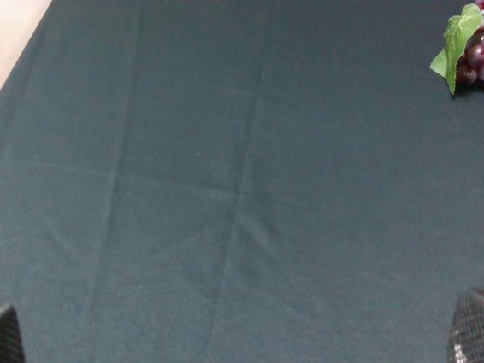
Question: How far should the hand move laterally to line up with the green leaf near (458, 35)?
Answer: Laterally, the green leaf near (458, 35) lies away from the gripper tips by 21.3 cm right.

Question: Along the approach direction, how far must the gripper still advance to reach the green leaf near (458, 35)?
Answer: The fingertips would come level with the green leaf near (458, 35) after a forward move of 38.1 cm.

Question: In the wrist camera's image, what's the vertical gap between the green leaf near (458, 35) and the gripper's pointing direction?
Answer: To line the gripper up with the green leaf near (458, 35) in its own frame, it must move 3.5 cm up.

